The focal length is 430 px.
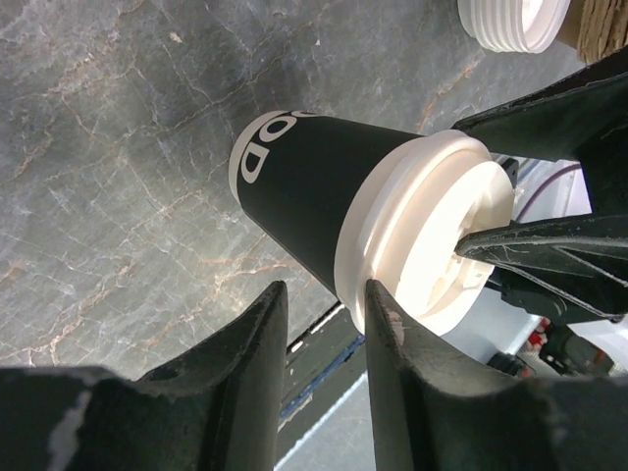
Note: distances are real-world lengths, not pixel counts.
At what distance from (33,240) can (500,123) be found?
206mm

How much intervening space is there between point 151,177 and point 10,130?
0.056 metres

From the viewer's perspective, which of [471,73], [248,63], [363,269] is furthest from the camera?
[471,73]

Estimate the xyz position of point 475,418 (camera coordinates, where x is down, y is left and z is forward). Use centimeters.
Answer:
(1.9, -1.7, 4.3)

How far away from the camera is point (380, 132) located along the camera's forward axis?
0.554ft

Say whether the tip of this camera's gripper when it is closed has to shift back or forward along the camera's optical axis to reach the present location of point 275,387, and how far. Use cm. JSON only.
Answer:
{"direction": "back", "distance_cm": 4.1}

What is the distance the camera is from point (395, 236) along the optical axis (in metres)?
0.139

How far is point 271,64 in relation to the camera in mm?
215

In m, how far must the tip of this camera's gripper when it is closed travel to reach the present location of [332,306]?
0.200

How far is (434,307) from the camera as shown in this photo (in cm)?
17.4

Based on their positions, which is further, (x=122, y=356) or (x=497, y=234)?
(x=122, y=356)

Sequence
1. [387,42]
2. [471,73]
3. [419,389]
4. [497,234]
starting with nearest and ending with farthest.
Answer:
[419,389]
[497,234]
[387,42]
[471,73]

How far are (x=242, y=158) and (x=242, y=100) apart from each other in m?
0.031

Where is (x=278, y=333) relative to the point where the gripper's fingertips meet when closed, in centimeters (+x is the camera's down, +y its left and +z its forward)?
(0.7, 1.3, -3.5)

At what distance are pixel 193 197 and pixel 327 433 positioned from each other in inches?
12.34

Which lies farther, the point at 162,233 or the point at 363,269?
the point at 162,233

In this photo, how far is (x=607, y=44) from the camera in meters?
0.339

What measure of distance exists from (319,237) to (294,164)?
0.038m

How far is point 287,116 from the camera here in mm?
209

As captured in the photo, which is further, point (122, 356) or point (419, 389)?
point (122, 356)

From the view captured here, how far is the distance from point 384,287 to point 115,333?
5.90 inches

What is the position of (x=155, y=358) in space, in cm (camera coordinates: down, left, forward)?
(7.0, 9.0, 24.3)

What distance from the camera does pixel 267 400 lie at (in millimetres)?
96

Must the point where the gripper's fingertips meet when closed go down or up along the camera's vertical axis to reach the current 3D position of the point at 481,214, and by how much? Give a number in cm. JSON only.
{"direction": "up", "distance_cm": 2.8}

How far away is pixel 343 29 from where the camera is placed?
0.773 feet

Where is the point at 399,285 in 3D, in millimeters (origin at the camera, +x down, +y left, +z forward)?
(17, -29, 142)

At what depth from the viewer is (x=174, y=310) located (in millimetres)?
238
